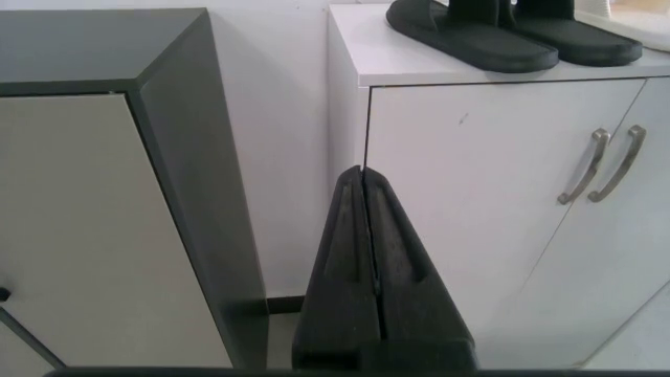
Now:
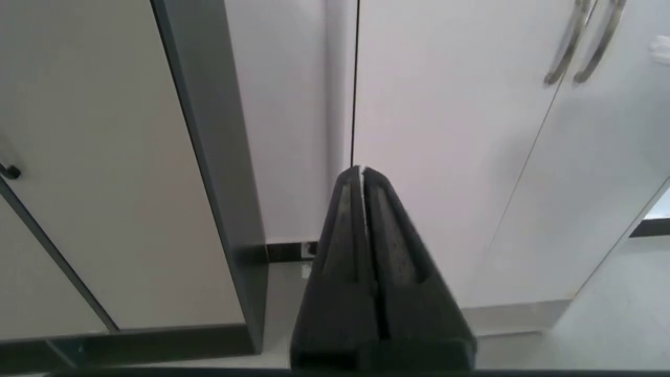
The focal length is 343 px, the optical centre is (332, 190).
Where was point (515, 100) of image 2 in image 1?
[555, 116]
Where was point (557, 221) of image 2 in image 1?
[589, 249]
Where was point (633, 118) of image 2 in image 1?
out of view
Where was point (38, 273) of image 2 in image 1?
out of view
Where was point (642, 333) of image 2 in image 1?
out of view
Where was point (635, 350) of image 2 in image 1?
out of view
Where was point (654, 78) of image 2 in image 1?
out of view
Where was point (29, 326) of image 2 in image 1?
out of view
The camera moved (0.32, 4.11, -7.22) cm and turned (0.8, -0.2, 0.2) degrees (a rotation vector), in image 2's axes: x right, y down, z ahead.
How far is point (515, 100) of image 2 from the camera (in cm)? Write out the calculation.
In image 1: (555, 116)
Lens distortion: small
Without the rotation = (555, 116) rotated by (-0.8, 0.2, -0.2) degrees = (556, 120)
Parallax in x = 556 - 515 = 41 px
Pixels from centre = 556 - 332 = 224 px
Depth = (focal length · move right - pixels from centre · move ahead) / parallax = (343 · 0.32 - 224 · (-7.22)) / 41 = (109.76 - (-1617.28)) / 41 = 1727.04 / 41 = 42.1 cm
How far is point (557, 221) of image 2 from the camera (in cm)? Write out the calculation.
In image 1: (589, 249)
Lens distortion: small
Without the rotation = (589, 249) rotated by (-0.8, 0.2, -0.2) degrees = (592, 253)
Parallax in x = 592 - 557 = 35 px
Pixels from centre = 592 - 332 = 260 px
Depth = (focal length · move right - pixels from centre · move ahead) / parallax = (343 · 0.32 - 260 · (-7.22)) / 35 = (109.76 - (-1877.2)) / 35 = 1986.96 / 35 = 56.8 cm
